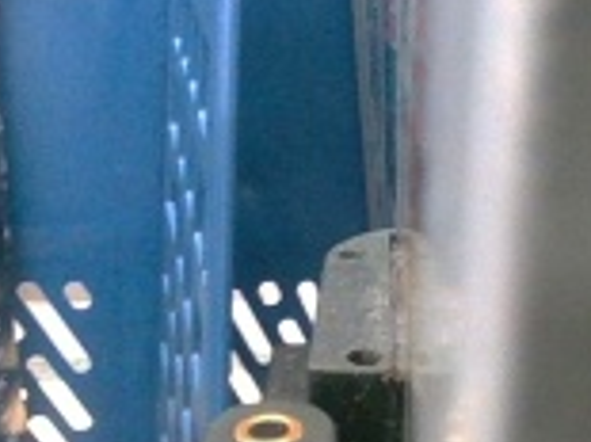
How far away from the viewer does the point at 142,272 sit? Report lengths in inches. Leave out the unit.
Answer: 8.6
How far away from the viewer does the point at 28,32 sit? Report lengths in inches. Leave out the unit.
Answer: 7.4
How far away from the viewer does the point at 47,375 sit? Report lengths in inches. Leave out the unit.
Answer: 8.8
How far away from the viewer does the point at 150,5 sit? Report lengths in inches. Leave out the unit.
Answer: 7.6
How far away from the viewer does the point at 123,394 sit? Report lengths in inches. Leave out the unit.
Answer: 9.1
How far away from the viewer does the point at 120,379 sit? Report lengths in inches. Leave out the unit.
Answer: 9.0
